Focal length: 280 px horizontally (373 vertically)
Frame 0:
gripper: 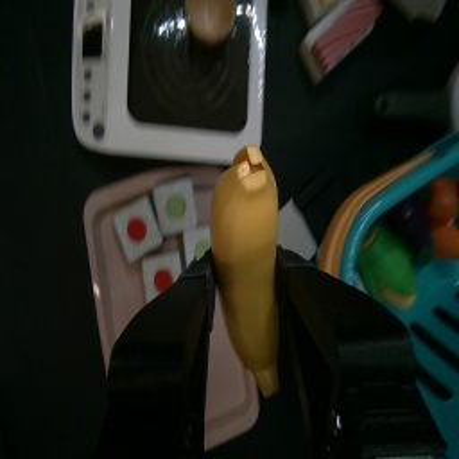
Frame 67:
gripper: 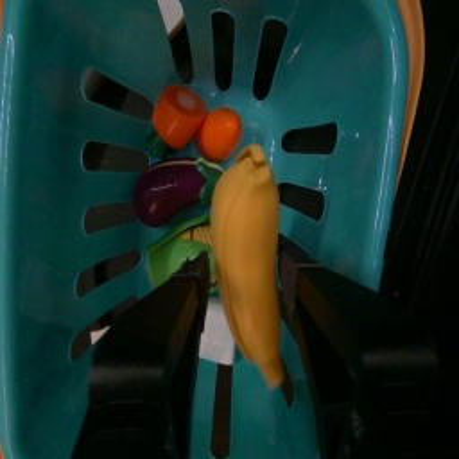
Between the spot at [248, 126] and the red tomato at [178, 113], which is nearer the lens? the red tomato at [178, 113]
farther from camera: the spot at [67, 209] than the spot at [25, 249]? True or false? true
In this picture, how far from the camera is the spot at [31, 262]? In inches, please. 5.7 in
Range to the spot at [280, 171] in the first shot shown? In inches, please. 12.2 in
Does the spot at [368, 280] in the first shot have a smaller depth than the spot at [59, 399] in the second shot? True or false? false
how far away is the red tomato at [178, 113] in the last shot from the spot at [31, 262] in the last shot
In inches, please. 4.8 in
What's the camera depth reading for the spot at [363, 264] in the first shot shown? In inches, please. 11.7 in
